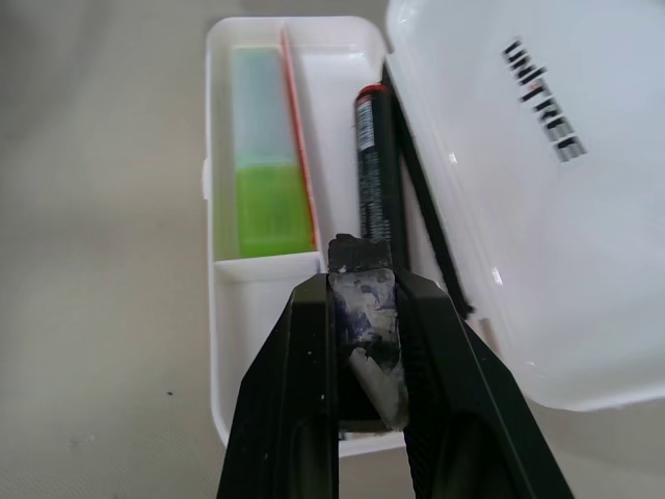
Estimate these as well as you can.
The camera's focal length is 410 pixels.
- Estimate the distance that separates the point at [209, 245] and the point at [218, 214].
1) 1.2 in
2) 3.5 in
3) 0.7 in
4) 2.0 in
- 3) 0.7 in
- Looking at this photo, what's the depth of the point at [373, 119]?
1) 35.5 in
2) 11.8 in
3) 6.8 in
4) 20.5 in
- 3) 6.8 in
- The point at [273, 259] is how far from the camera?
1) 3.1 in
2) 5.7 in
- 2) 5.7 in
